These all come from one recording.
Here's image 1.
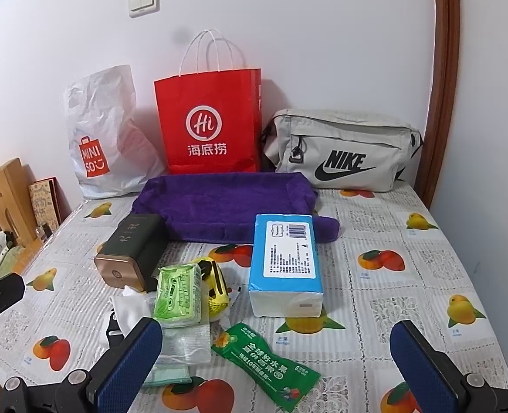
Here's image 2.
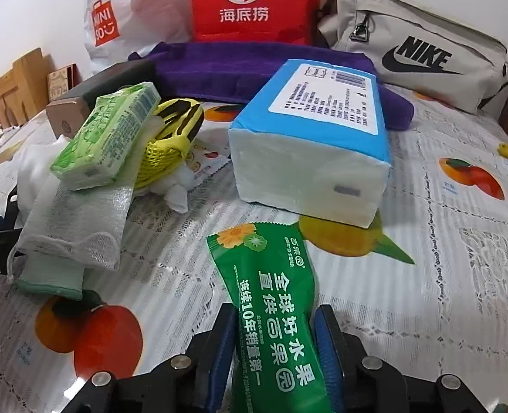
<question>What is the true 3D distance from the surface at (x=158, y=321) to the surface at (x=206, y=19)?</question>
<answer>0.532 metres</answer>
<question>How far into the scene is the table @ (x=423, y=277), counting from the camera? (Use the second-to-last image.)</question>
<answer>It's roughly 0.358 metres from the lens.</answer>
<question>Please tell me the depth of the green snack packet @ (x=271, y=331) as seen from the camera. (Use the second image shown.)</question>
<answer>It's 0.103 metres away.</answer>
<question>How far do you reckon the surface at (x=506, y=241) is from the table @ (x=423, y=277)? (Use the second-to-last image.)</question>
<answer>It comes to 0.246 metres.</answer>
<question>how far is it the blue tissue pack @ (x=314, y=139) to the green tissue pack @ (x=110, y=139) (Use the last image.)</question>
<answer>Around 0.108 metres, point to point.</answer>
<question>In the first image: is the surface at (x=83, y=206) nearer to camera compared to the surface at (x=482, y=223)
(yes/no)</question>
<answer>No</answer>
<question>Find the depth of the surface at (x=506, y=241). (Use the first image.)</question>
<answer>Somewhere near 0.361 metres.</answer>
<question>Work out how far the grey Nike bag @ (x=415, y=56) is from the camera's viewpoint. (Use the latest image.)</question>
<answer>Approximately 0.331 metres.</answer>
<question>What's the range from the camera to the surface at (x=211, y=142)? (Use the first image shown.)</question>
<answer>Roughly 0.609 metres from the viewpoint.</answer>
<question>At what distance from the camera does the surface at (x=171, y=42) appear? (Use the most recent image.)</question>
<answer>The depth is 0.460 metres.</answer>
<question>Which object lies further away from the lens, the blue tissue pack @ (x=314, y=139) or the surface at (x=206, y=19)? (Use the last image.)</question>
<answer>The surface at (x=206, y=19) is the farther one.</answer>
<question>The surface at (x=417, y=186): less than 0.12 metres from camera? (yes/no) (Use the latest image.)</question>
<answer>No</answer>
